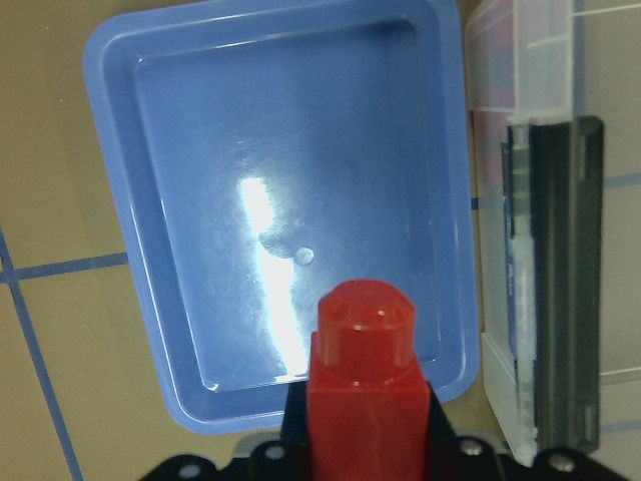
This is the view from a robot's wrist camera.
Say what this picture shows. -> It is a wrist-camera view looking down at a blue tray on tan tiles, with a clear plastic container beside it and a red gripper part in front.
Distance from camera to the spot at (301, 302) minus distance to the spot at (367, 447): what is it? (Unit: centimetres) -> By about 30.5 centimeters.
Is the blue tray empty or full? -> It looks empty
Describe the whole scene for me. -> A shallow blue tray with rounded corners lies on a tan tiled floor with dark grout lines, and light reflects off its base. To its right stands a clear plastic container with a dark part along its side. A red piece with black parts and bolts around it reaches in from the bottom edge.
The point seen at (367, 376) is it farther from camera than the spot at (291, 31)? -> No
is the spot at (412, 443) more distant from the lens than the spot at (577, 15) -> No
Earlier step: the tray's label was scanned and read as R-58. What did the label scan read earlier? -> R-58
